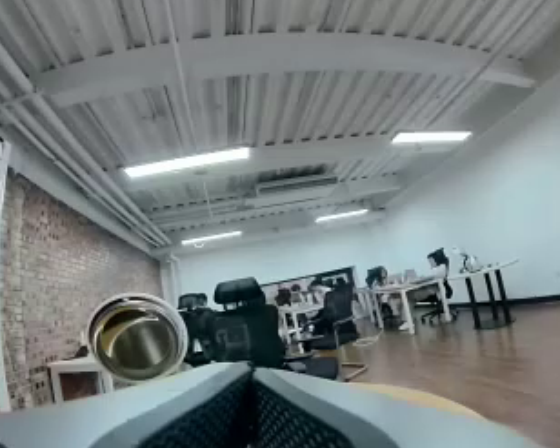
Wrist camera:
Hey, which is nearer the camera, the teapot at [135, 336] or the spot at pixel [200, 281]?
the teapot at [135, 336]
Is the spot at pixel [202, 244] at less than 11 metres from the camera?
yes
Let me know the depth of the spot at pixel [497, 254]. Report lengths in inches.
128.4 inches
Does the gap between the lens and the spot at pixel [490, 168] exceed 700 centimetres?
no
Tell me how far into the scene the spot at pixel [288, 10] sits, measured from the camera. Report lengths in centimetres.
166.3 centimetres
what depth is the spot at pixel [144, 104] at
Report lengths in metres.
2.176 metres
